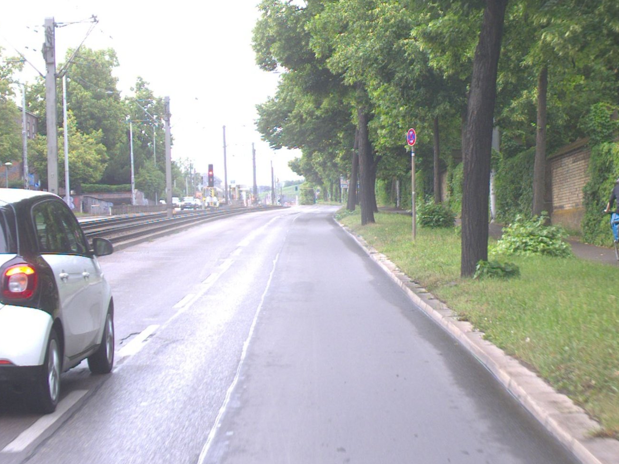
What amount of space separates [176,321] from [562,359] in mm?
7006

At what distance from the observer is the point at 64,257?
11362mm

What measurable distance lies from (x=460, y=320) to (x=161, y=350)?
387 centimetres

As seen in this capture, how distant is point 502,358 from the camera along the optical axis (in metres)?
13.7

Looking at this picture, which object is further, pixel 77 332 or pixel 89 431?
pixel 77 332

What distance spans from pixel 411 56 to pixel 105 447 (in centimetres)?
3068

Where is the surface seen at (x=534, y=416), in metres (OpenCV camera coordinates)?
(1.52, 1.24, 10.98)

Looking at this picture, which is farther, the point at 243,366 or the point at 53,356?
the point at 243,366

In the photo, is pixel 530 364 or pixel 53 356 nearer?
pixel 53 356

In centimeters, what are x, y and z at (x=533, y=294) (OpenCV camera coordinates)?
(262, 72, 1893)

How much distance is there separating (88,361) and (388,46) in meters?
27.6

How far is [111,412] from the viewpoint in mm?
11134

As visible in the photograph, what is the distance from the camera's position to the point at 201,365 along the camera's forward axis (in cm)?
1424

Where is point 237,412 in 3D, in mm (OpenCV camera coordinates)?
(-498, 1233, 11170)

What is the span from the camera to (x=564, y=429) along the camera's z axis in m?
10.1

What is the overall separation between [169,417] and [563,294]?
29.8 ft

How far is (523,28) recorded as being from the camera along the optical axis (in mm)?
25594

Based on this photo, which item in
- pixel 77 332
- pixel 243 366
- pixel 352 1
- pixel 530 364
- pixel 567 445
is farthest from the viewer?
pixel 352 1

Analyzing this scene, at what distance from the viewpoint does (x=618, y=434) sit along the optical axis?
9.26 m

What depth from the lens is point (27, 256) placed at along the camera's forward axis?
33.8 feet

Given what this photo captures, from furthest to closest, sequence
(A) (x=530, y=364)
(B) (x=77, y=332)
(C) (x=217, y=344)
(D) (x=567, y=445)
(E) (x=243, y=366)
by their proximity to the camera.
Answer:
(C) (x=217, y=344) → (E) (x=243, y=366) → (A) (x=530, y=364) → (B) (x=77, y=332) → (D) (x=567, y=445)

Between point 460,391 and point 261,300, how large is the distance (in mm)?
10114

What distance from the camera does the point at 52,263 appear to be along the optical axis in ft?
36.0
